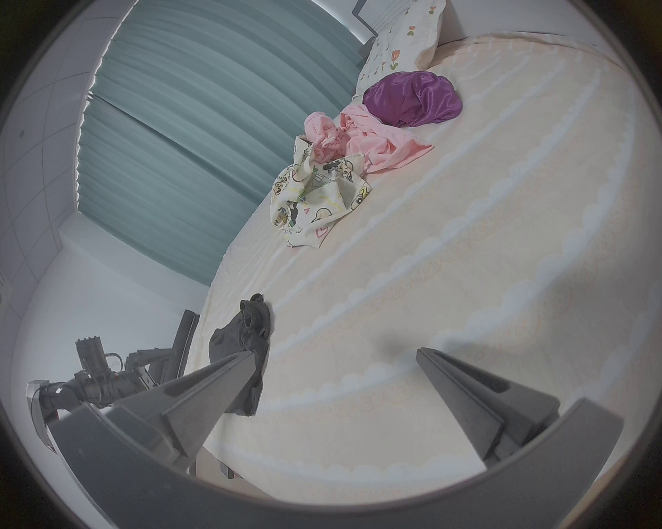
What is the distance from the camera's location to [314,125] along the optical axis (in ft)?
1.022

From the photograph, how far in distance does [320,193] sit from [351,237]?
9.0cm

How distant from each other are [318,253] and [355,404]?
209 millimetres

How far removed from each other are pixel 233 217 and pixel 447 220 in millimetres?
2025

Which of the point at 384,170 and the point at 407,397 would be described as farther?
the point at 384,170

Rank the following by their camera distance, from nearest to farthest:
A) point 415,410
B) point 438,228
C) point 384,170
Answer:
point 415,410, point 438,228, point 384,170

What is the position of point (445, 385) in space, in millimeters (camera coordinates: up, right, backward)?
(-52, 49, -59)

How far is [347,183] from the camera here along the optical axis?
0.262m

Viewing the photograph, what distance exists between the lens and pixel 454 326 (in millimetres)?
104

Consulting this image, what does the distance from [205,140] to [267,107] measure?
0.603 m

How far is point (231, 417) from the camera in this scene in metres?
0.244

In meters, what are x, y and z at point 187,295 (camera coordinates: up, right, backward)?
(-0.435, -2.043, -2.121)

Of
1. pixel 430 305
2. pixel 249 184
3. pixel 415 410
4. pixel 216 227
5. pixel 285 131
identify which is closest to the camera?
pixel 415 410

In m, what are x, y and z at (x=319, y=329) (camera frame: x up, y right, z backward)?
(-0.074, -0.013, -0.201)

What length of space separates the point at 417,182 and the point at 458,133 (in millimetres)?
97

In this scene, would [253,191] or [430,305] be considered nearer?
[430,305]

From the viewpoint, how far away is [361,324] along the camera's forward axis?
0.163m

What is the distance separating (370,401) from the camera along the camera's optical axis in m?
0.118

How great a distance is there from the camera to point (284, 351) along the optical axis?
0.754ft

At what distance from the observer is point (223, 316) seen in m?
0.555

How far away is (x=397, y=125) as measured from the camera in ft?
0.864

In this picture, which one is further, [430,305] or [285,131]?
[285,131]

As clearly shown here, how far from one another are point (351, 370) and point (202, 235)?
2.339 metres
